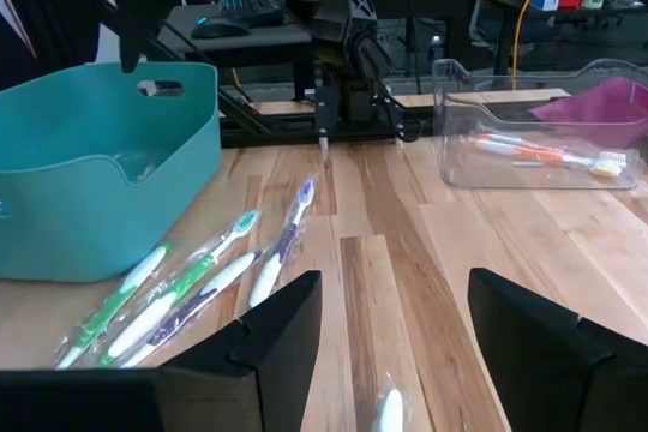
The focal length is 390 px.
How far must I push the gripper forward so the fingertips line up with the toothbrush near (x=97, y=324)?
about 5.6in
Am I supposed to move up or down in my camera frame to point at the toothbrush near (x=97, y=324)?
down
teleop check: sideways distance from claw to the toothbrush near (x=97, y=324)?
left: 8.3in
